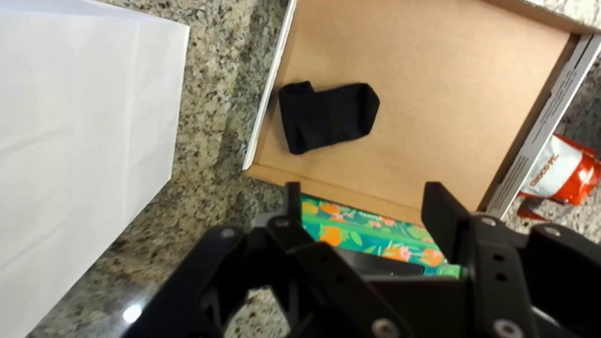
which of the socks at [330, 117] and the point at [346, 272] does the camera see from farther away The socks at [330, 117]
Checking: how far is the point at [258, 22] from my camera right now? 46.5 centimetres
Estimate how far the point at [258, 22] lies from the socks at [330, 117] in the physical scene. 16.1 centimetres
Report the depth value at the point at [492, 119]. 51.4 centimetres
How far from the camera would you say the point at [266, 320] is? 49.7 centimetres
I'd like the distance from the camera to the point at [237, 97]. 49.8 centimetres
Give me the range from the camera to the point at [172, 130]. 49.2 centimetres
